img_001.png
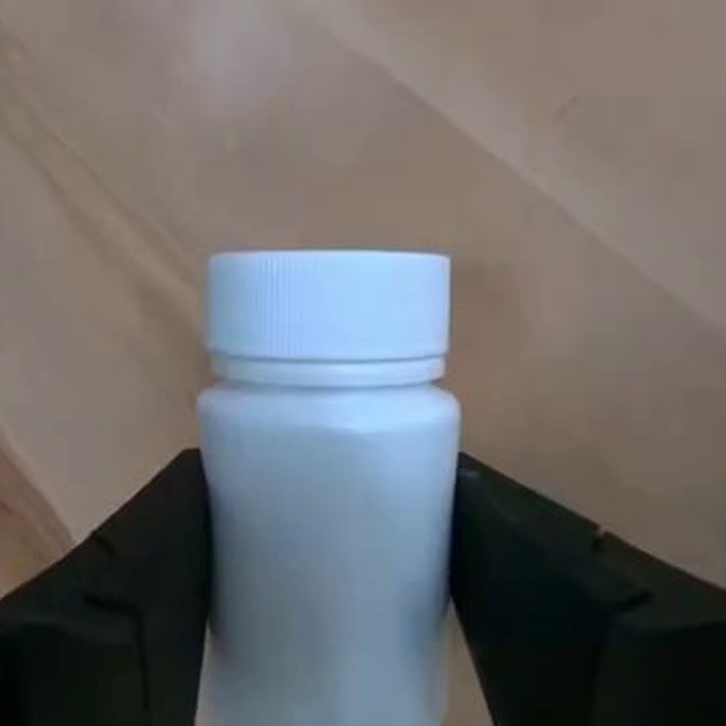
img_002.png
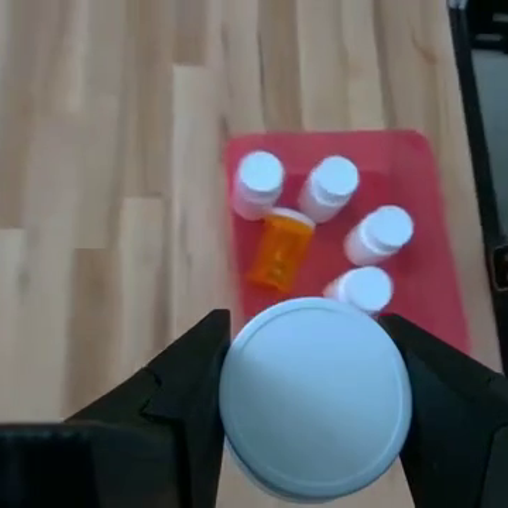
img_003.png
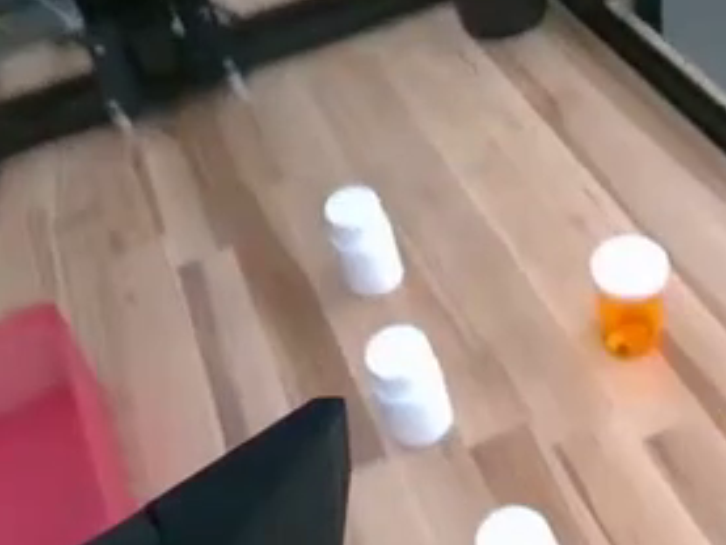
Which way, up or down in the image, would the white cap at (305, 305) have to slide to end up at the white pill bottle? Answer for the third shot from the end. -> Down.
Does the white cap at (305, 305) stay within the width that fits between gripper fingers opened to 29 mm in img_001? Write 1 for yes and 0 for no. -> 1
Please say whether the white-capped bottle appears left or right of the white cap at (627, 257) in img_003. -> Left.
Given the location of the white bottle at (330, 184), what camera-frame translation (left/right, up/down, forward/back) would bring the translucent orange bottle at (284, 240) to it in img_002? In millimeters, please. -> 38 mm right, 46 mm up and 22 mm back.
